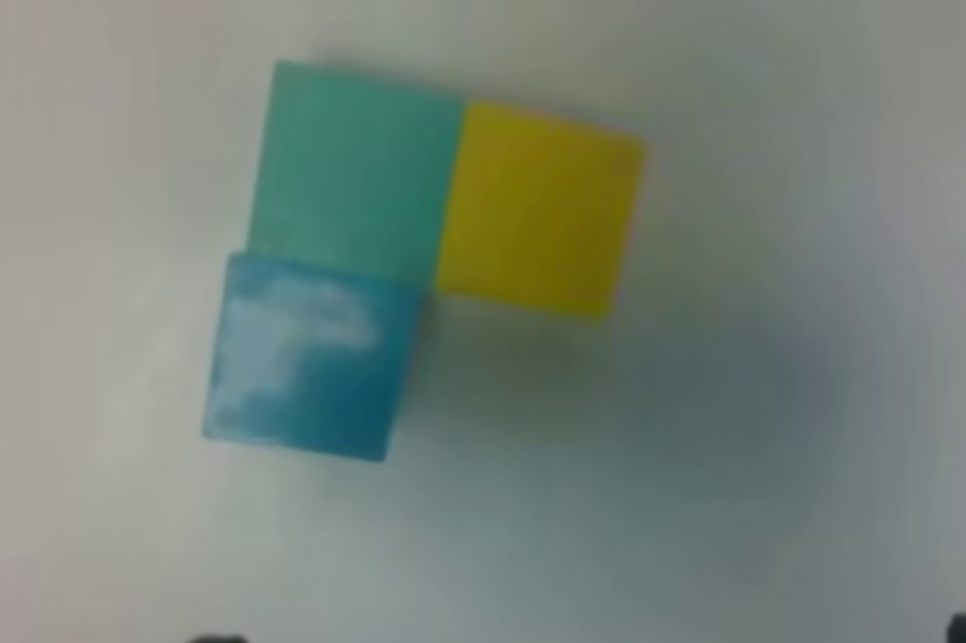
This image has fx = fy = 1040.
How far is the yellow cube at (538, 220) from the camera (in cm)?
23.5
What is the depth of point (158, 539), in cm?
27.3
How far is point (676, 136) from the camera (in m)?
0.28
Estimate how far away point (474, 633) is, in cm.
28.8
